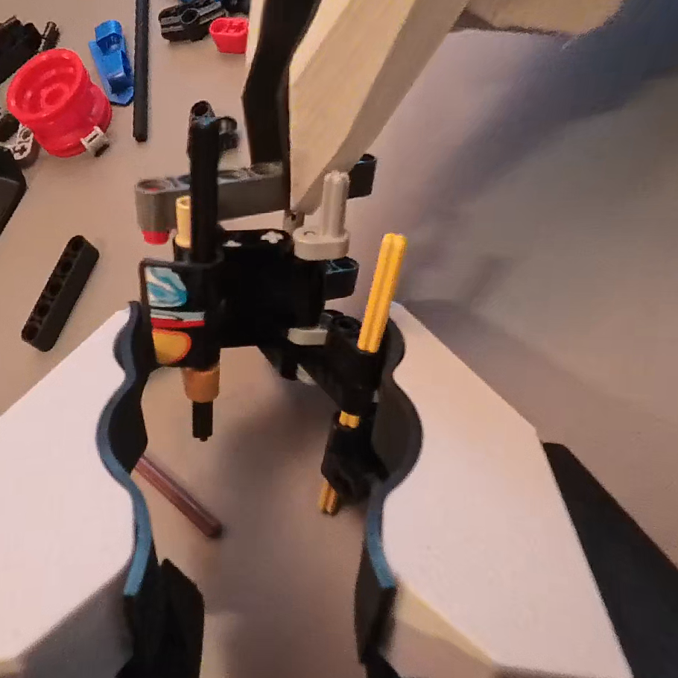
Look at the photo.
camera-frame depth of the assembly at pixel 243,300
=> The assembly at pixel 243,300 sits about 123 millimeters away.
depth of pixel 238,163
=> Pixel 238,163 sits about 198 millimeters away.
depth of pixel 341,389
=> Pixel 341,389 sits about 126 millimeters away.
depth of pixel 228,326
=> Pixel 228,326 sits about 125 millimeters away.
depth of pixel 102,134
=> Pixel 102,134 sits about 207 millimeters away.
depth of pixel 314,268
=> Pixel 314,268 sits about 123 millimeters away.
